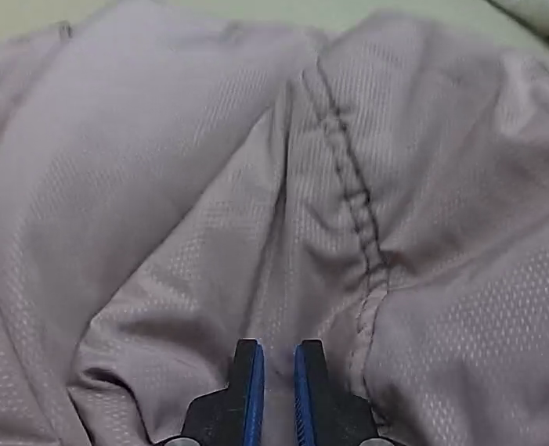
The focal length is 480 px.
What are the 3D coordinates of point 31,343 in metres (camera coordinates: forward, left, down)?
(0.117, 0.065, 0.032)

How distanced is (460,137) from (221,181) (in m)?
0.076

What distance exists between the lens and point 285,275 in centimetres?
13.7

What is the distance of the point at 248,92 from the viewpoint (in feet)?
0.556

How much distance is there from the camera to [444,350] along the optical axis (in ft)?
0.354

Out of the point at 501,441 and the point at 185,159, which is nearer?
the point at 501,441

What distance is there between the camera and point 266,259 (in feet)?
0.461

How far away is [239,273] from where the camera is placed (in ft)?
0.445

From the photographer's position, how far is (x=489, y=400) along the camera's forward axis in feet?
0.336

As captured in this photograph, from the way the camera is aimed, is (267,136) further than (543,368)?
Yes

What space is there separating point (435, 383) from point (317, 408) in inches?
1.23

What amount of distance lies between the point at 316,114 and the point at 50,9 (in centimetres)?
21.3

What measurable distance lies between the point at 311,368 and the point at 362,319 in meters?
0.022

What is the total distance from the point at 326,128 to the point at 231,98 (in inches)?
1.45

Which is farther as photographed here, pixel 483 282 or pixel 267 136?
pixel 267 136

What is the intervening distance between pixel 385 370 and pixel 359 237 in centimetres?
4.1

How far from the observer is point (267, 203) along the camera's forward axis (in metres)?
0.145

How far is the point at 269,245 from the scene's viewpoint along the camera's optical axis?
142mm

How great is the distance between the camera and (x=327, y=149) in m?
0.151

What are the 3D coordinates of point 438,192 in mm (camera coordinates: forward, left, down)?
(137, -48, -9)

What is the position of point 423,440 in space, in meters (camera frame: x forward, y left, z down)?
(0.102, -0.035, 0.050)
